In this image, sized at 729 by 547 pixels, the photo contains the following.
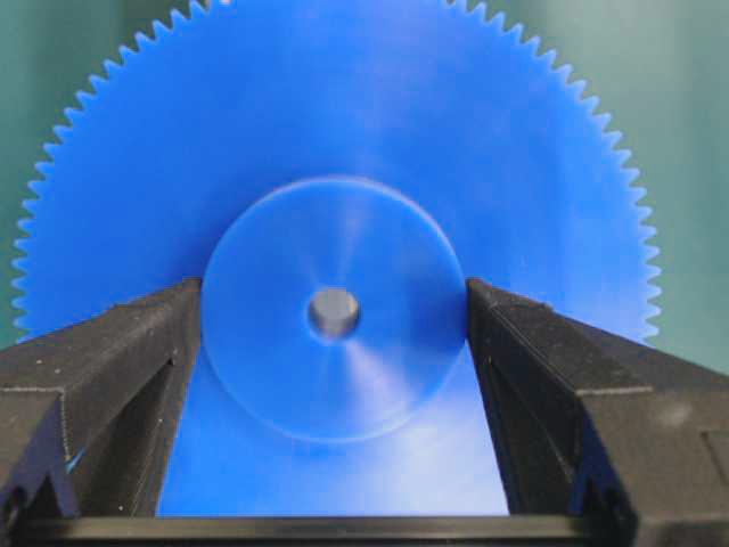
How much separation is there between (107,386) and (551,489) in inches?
2.92

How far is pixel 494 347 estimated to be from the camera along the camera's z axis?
136mm

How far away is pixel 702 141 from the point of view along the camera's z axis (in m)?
0.259

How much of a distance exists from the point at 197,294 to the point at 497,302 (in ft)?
0.206

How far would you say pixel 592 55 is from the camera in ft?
0.864

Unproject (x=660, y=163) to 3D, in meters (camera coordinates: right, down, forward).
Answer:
(0.111, -0.038, 0.260)

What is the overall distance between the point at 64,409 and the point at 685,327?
226mm

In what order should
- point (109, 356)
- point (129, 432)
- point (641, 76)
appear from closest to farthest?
1. point (109, 356)
2. point (129, 432)
3. point (641, 76)

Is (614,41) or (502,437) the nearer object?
(502,437)

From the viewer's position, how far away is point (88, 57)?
0.286 metres

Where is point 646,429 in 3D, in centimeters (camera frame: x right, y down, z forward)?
(3.7, 2.0, 9.0)

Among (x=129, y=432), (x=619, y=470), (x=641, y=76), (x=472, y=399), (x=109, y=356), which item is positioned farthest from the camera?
(x=641, y=76)

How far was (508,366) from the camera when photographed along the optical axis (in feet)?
0.421

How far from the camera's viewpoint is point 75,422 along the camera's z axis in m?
0.101

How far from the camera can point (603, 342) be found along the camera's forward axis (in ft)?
0.378

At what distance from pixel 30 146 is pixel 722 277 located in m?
0.268

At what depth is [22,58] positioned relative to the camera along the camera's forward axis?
0.290 metres

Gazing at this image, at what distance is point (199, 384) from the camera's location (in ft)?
0.576

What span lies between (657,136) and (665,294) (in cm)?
5.7

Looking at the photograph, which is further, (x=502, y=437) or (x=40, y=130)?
(x=40, y=130)

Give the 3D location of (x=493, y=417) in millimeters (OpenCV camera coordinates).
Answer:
(27, 29, 140)

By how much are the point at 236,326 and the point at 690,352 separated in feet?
0.581

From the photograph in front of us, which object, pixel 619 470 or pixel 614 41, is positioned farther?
pixel 614 41
